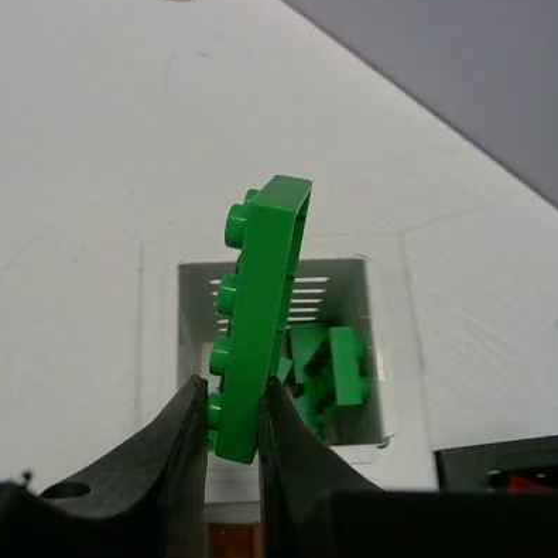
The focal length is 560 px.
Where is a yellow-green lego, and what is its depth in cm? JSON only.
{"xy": [266, 226], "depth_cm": 10.9}
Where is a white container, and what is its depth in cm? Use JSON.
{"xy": [351, 277], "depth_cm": 23.4}
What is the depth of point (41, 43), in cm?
42.6
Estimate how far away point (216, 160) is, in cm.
39.0
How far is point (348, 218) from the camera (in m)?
0.37
